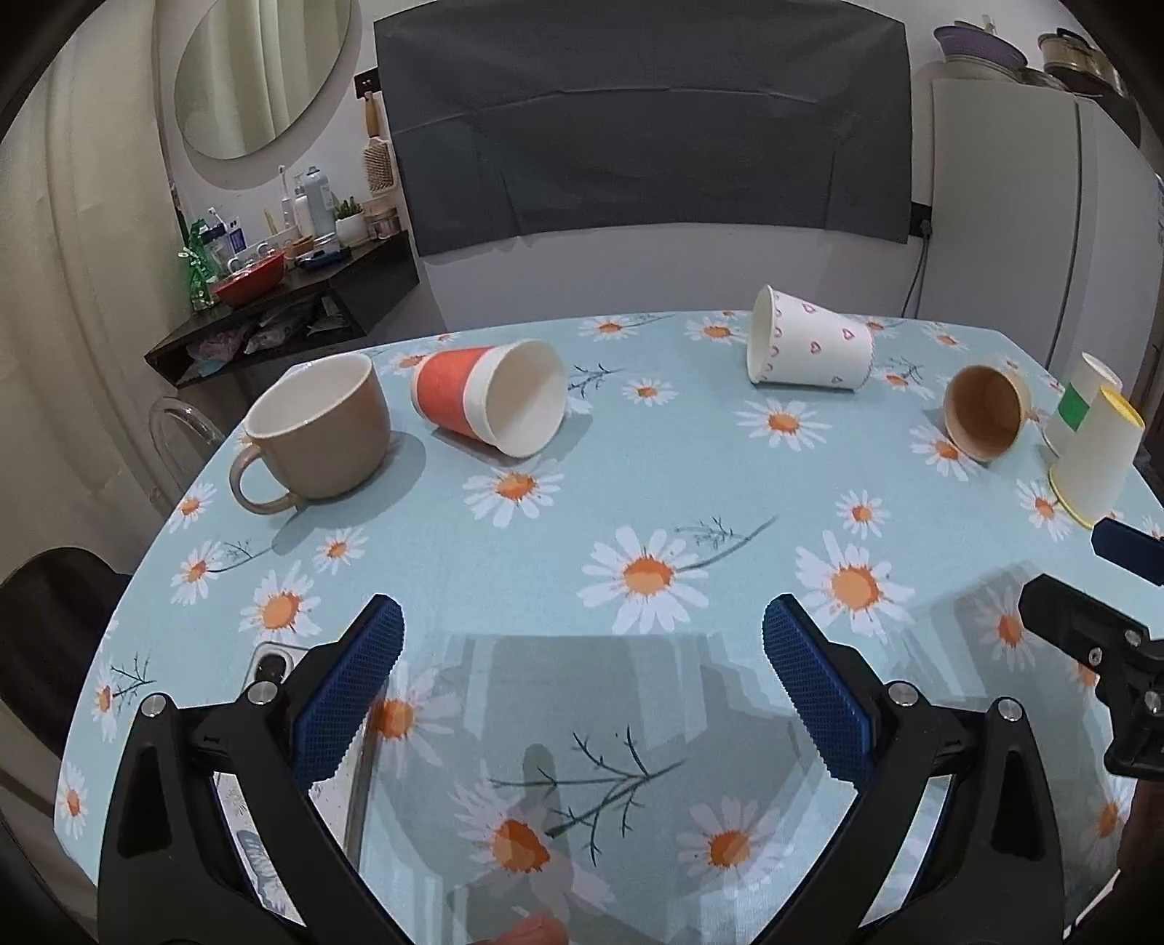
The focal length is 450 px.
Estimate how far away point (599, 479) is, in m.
0.262
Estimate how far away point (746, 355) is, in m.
0.344
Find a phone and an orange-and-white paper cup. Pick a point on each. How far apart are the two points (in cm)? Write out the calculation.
Phone: pixel (341, 799), depth: about 12.1 cm
Orange-and-white paper cup: pixel (503, 395), depth: about 26.1 cm
Difference across the image: about 17.9 cm
Depth difference = 26.1 - 12.1 = 14.0 cm
Straight-line distance = sqrt(difference across the image^2 + depth difference^2) = sqrt(17.9^2 + 14.0^2) = 22.7 cm
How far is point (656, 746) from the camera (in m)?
0.145
